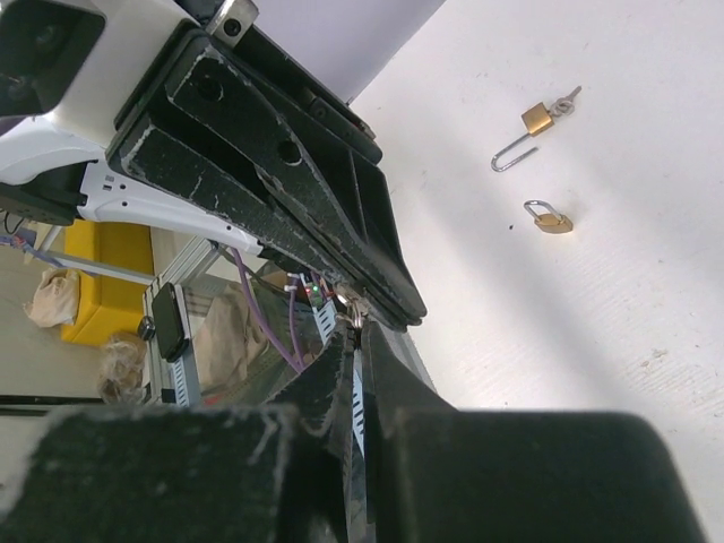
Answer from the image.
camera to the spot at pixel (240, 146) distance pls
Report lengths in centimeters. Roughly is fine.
about 15cm
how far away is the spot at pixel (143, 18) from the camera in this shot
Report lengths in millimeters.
about 140mm
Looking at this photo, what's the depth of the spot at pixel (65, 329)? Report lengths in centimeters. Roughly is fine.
about 250cm
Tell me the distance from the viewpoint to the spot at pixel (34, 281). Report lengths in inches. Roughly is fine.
about 101in
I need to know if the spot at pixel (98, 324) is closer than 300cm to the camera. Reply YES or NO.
YES
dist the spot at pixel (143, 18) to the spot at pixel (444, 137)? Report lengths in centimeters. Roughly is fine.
about 48cm
